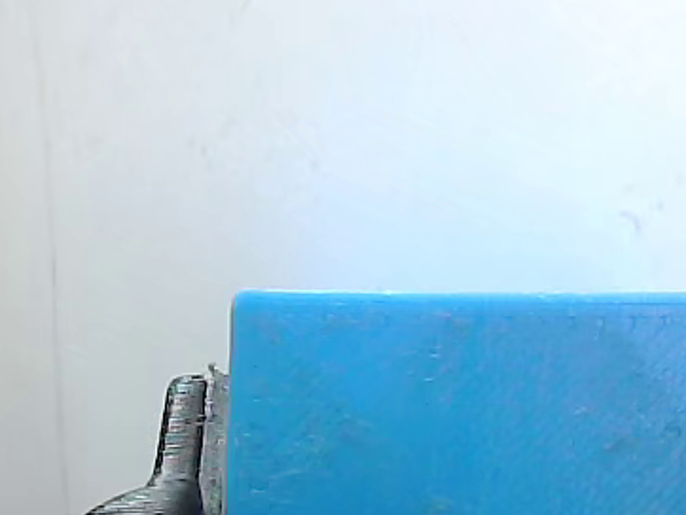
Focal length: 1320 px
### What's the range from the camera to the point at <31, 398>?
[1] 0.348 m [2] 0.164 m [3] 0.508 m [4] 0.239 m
2

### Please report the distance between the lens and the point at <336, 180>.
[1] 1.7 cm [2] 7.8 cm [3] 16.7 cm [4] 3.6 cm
3

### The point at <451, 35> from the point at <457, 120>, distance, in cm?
1.2 cm

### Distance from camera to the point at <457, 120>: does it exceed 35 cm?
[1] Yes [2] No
2

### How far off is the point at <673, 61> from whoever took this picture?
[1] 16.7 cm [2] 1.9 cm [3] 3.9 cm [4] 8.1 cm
1

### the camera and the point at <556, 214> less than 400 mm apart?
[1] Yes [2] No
1

